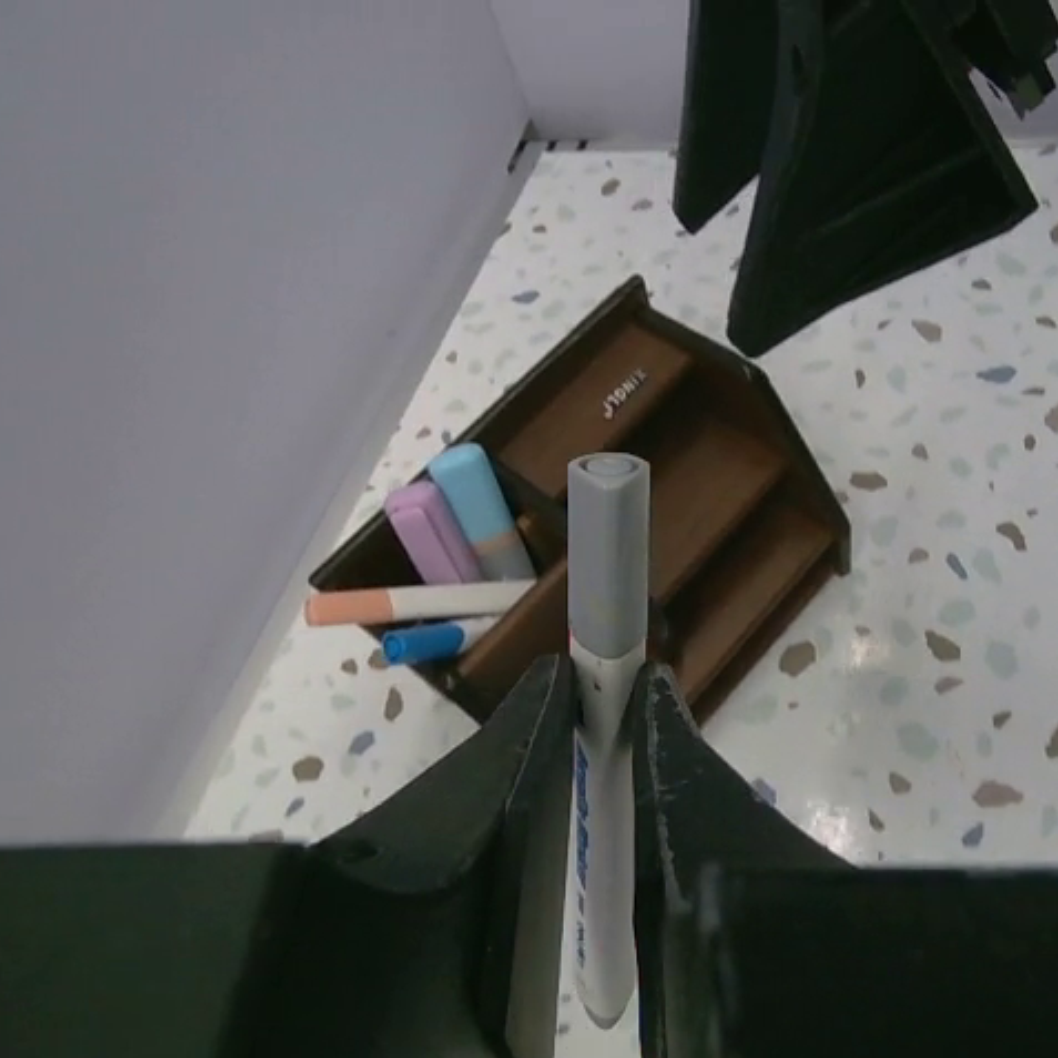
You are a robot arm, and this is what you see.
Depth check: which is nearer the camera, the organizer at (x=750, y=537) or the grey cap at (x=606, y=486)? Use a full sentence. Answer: Depth-wise, of the organizer at (x=750, y=537) and the grey cap at (x=606, y=486), the nearer is the grey cap.
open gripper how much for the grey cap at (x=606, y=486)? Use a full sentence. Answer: The grey cap at (x=606, y=486) is roughly 0.5 in across.
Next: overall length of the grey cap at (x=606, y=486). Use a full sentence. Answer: The maximum extent of the grey cap at (x=606, y=486) is roughly 1.4 in.
